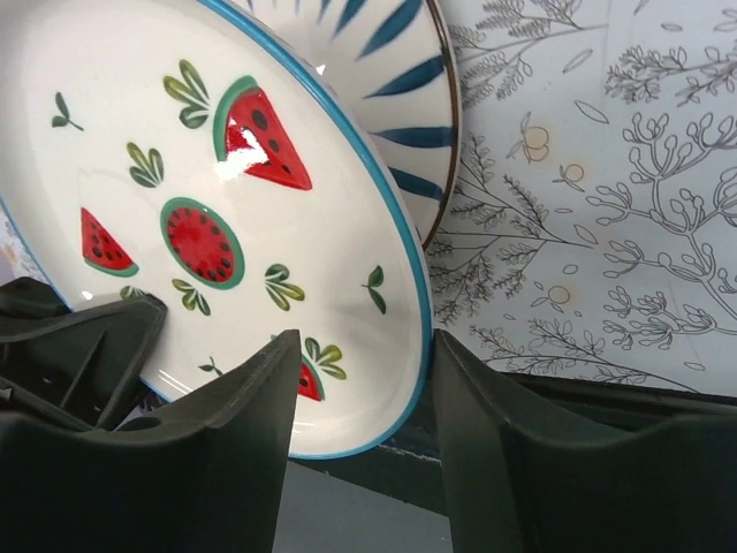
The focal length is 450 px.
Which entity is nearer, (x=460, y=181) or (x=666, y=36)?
(x=666, y=36)

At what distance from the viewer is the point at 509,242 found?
0.671ft

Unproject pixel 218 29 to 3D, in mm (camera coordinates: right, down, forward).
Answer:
(-41, -69, 122)

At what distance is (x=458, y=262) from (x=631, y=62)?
107 millimetres

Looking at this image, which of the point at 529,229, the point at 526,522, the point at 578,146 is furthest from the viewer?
the point at 529,229

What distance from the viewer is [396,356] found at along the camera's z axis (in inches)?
6.29

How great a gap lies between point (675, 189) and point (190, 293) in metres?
0.20

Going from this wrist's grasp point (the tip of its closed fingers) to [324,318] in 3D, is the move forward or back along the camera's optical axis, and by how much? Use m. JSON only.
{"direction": "forward", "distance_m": 0.023}

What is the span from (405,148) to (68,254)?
0.566 feet

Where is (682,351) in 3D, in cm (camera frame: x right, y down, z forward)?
(12.8, 2.9, 18.3)

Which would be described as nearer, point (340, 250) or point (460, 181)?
point (340, 250)

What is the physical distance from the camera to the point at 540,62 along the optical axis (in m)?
0.17

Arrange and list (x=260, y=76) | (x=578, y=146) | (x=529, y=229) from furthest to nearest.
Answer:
(x=529, y=229)
(x=578, y=146)
(x=260, y=76)

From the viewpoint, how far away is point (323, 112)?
0.390 ft

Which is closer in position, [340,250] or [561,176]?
[340,250]

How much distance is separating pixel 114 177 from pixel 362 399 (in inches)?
5.31

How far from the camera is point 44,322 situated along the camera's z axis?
22.8 centimetres

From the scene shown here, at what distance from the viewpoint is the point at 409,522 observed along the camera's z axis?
1.158ft

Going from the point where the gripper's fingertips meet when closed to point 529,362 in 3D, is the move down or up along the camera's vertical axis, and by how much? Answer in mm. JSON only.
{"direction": "down", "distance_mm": 21}

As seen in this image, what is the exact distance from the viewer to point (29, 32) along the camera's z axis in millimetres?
155

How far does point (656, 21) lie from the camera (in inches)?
5.64

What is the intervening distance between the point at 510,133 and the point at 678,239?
0.07m

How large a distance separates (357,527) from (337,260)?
13.39 inches

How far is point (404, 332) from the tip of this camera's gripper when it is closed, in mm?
14

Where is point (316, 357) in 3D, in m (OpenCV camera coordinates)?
(-0.022, 0.031, 0.187)

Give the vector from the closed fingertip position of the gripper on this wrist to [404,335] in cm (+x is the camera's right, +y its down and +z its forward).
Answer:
(1.3, -0.1, 0.3)

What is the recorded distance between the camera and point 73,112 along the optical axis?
171 mm
